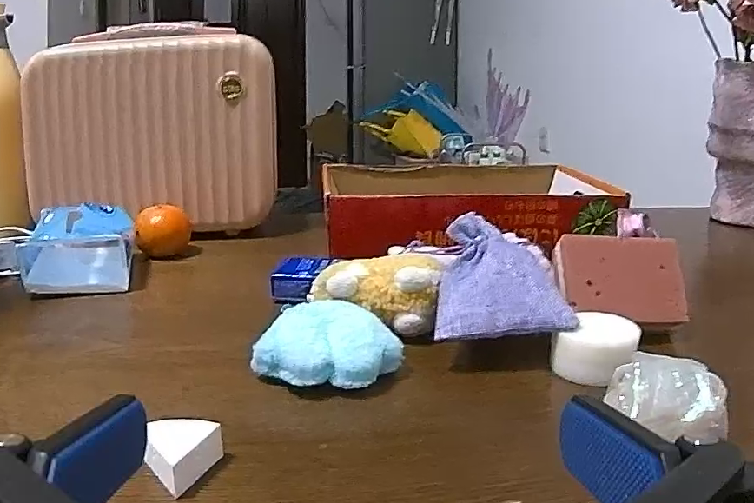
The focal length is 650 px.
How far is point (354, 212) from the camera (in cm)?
64.0
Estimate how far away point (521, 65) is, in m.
2.376
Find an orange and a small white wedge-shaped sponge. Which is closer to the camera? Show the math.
Orange: at (163, 228), depth ~ 66.5 cm
Small white wedge-shaped sponge: at (182, 447), depth ~ 29.4 cm
Compare the depths: 29.4 < 66.5
Closer to the camera: small white wedge-shaped sponge
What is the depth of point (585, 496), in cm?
28.2
